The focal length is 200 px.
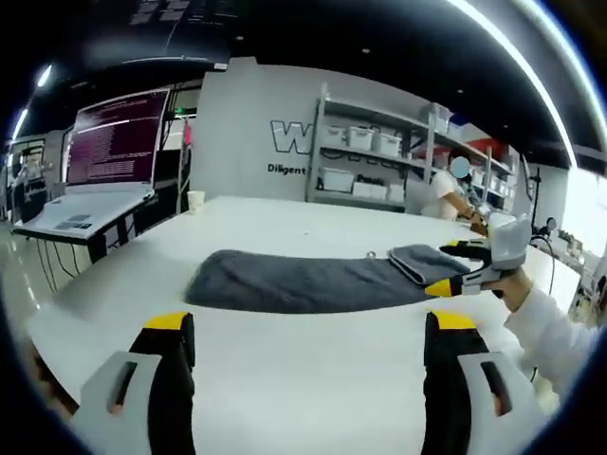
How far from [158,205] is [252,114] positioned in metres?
1.753

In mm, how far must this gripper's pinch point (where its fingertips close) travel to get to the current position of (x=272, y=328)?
139

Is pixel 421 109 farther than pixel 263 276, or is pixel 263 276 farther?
pixel 421 109

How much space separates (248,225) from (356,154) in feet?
8.301

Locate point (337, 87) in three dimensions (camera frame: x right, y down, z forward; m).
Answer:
(0.439, -2.098, 2.474)

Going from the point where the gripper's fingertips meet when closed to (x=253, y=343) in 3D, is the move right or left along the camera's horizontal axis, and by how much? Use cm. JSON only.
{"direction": "left", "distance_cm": 6.1}

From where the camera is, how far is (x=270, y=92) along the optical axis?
2374mm

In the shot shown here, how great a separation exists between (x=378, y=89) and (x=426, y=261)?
10.585ft

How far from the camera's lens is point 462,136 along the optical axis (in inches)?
114.66

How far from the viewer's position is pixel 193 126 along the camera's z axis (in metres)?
2.212

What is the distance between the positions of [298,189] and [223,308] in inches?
104.61

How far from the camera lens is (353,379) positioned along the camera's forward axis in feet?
0.532

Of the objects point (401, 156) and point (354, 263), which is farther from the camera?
point (401, 156)

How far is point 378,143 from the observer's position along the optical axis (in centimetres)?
219.0

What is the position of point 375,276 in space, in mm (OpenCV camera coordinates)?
(132, 96, 372)

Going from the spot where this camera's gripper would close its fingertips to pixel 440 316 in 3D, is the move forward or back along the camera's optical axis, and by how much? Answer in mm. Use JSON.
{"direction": "back", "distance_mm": 36}

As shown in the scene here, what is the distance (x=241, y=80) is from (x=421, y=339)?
3196 mm

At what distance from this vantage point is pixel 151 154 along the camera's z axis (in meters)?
0.313

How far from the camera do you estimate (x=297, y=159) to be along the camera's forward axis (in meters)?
2.712

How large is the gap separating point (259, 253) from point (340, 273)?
18.5 cm

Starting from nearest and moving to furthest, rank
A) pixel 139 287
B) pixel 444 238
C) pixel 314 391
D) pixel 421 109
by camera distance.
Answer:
pixel 314 391 < pixel 139 287 < pixel 444 238 < pixel 421 109

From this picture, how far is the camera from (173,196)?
7.645 feet

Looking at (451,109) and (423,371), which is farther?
(451,109)

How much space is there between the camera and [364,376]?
6.51 inches

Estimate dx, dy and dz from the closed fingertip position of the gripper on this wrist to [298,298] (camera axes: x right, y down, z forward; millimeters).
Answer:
(-12, 54, 160)

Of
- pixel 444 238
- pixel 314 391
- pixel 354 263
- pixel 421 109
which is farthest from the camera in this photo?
pixel 421 109

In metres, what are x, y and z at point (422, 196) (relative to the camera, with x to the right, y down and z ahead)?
(1.067, -0.286, 1.645)
